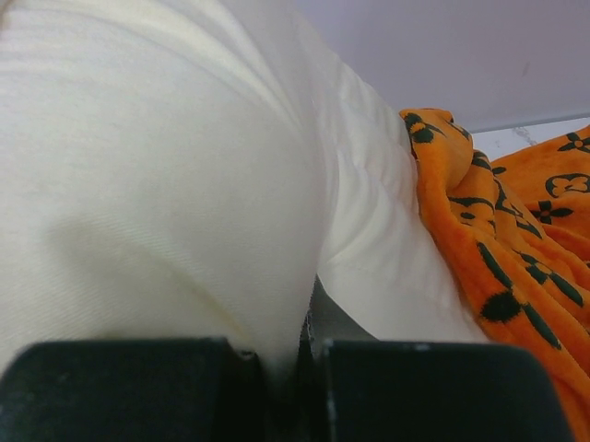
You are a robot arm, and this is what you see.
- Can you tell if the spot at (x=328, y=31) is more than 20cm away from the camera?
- Yes.
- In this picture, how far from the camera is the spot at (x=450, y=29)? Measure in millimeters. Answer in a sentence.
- The distance between the lens and the spot at (x=450, y=29) is 525mm.
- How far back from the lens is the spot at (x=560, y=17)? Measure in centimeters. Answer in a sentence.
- The spot at (x=560, y=17) has a depth from the camera of 49.5cm.
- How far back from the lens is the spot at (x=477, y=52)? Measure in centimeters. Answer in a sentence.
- Looking through the camera, the spot at (x=477, y=52) is about 54.1cm away.
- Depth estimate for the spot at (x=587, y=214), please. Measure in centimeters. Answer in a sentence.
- Relative to the camera, the spot at (x=587, y=214) sits at a depth of 42.3cm.
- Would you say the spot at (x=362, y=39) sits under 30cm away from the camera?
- No.
